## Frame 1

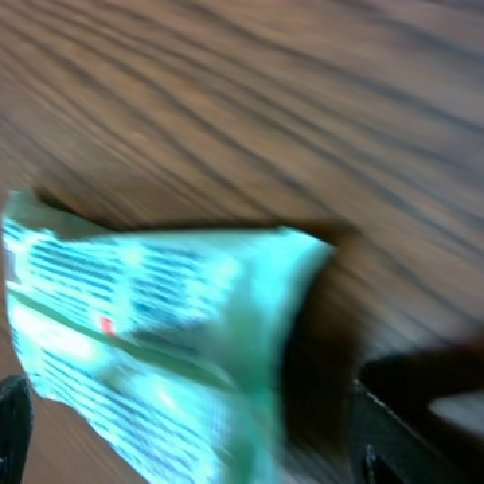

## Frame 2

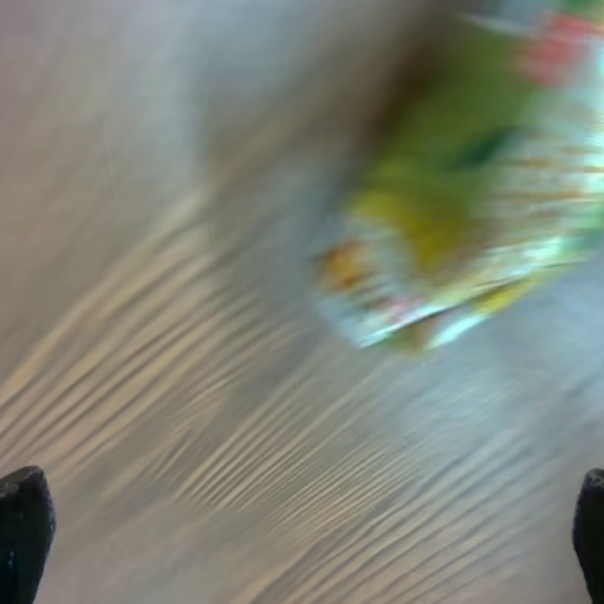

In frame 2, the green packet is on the right.
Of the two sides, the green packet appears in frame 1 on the left.
